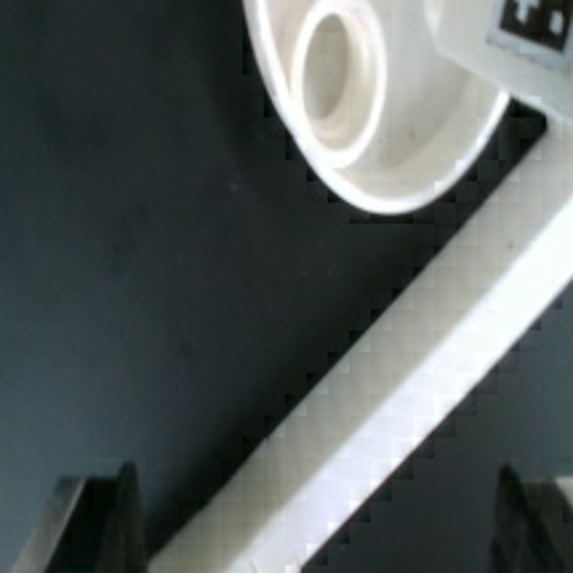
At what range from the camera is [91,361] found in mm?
172

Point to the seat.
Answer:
(387, 110)

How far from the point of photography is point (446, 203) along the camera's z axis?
189mm

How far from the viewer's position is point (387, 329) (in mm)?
188

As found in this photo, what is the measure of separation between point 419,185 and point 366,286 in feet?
0.15

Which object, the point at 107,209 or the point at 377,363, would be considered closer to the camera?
the point at 107,209

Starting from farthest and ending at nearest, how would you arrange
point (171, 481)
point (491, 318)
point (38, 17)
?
point (171, 481)
point (491, 318)
point (38, 17)

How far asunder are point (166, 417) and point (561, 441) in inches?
8.49

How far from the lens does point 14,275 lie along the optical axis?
0.16 m

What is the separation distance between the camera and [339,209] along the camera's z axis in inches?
7.06

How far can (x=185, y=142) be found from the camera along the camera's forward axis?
0.526 ft

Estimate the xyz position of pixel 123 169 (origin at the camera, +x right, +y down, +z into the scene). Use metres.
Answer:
(-0.061, -0.025, 0.158)

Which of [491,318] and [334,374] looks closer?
[491,318]

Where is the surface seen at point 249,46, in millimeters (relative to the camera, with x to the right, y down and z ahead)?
(-14, -50, 157)

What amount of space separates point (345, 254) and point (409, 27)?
0.06 metres

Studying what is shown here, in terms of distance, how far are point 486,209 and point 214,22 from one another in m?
0.13

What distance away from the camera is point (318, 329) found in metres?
0.19

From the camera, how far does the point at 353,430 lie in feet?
0.56
